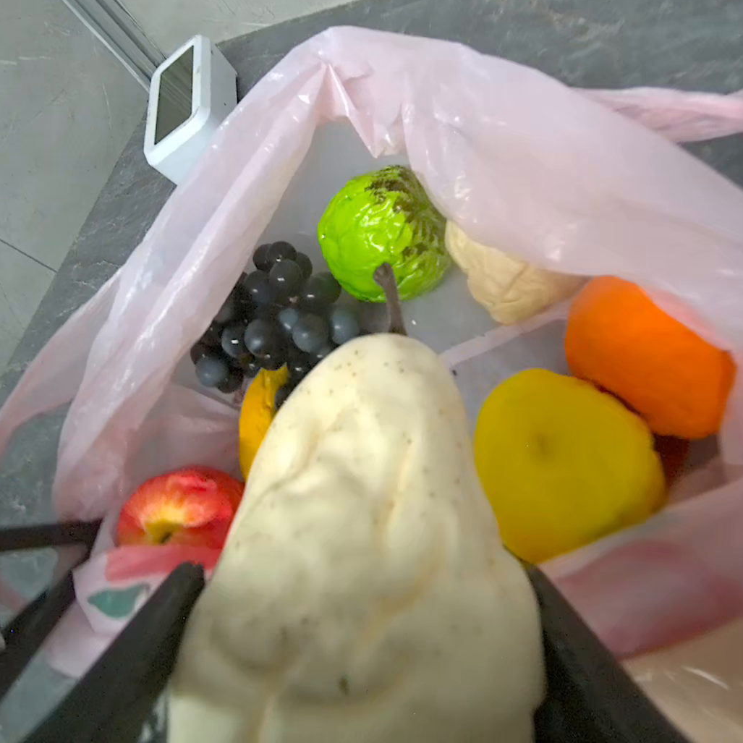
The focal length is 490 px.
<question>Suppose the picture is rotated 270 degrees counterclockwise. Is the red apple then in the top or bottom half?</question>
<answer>top</answer>
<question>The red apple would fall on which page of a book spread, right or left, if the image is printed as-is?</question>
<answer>left</answer>
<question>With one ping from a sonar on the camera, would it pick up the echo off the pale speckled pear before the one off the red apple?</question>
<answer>yes</answer>
